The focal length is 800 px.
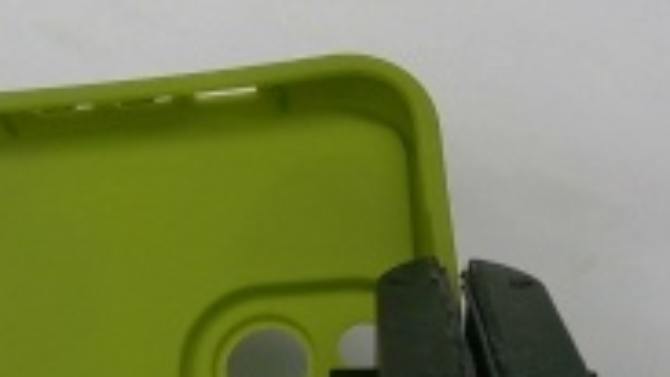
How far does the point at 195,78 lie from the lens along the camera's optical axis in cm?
11.9

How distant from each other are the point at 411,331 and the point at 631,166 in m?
0.134

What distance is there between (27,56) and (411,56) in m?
0.103

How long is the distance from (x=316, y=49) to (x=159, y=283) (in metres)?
0.128

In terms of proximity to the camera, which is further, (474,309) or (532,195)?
(532,195)

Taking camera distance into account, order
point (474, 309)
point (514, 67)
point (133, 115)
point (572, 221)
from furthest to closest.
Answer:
point (514, 67)
point (572, 221)
point (133, 115)
point (474, 309)

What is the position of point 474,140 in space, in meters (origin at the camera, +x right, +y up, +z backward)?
(0.035, 0.012, -0.203)

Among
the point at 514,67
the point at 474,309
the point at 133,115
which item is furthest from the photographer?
the point at 514,67

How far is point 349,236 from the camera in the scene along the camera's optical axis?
0.359 ft

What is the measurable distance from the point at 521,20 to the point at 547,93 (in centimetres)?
2.9

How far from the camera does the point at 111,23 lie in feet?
0.753

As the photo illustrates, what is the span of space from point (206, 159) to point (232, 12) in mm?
121

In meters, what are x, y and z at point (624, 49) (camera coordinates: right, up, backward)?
(0.081, 0.039, -0.223)

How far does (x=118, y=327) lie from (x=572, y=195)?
125 mm

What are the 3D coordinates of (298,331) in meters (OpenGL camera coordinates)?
(-0.005, -0.018, -0.100)

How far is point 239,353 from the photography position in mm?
104

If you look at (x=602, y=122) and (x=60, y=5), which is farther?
(x=60, y=5)

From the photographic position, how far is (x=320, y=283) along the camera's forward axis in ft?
0.344

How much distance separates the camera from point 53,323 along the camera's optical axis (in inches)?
4.11

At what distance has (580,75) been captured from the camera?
0.217 metres

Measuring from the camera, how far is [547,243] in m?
0.184

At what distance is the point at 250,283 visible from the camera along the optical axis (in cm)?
10.6

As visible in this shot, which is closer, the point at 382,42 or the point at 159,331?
the point at 159,331
